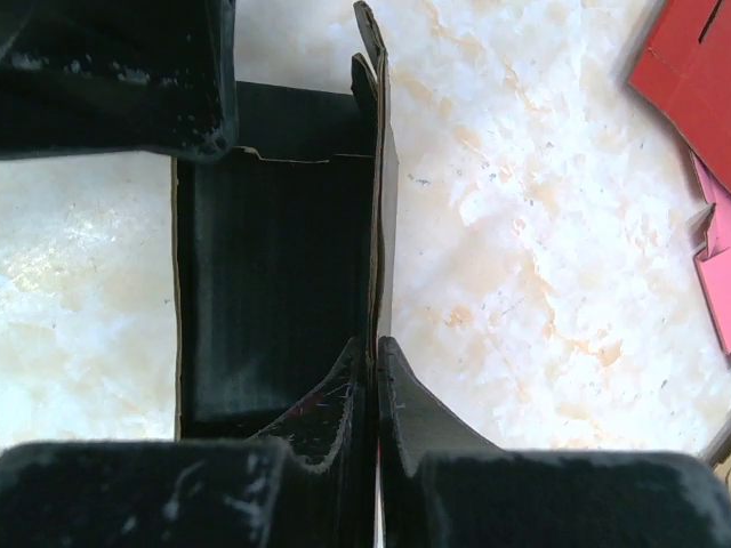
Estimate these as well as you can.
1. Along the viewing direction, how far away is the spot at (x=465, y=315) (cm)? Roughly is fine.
I'd estimate 25 centimeters.
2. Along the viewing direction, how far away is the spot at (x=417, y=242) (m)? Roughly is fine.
It's about 0.24 meters away.
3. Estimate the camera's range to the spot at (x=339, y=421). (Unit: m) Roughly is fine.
The spot at (x=339, y=421) sits about 0.08 meters away.
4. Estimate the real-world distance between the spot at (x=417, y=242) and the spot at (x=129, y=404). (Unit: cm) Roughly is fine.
The distance is about 14 centimeters.
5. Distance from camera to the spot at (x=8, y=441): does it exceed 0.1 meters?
Yes
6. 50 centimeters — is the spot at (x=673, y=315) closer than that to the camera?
Yes
